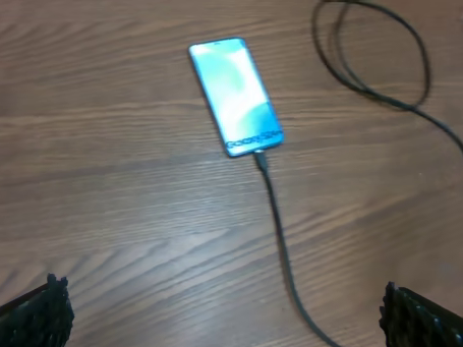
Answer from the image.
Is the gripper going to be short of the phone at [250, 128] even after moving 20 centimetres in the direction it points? yes
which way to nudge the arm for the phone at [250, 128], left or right right
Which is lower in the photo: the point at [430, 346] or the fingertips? the point at [430, 346]
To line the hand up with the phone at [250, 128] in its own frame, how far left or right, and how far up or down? 2.5 centimetres to the right and 4.3 centimetres down
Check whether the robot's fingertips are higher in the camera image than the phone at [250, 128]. no
